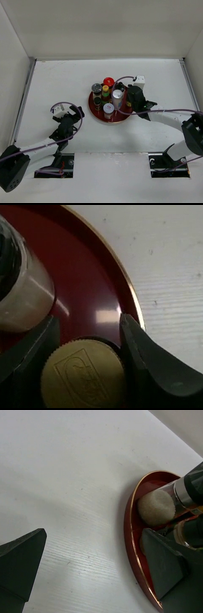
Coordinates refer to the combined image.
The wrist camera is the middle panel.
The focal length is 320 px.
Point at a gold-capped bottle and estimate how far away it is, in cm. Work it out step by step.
Location: (82, 384)
Opposite edges: (40, 384), (126, 384)
Size in the image = 126 - 40 = 86 px
Actual size ~ 2.7 cm
Depth = focal length * actual size / size in the image = 320 * 2.7 / 86 = 10.0 cm
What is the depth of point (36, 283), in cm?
20.6
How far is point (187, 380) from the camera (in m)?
0.073
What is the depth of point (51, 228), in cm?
28.2
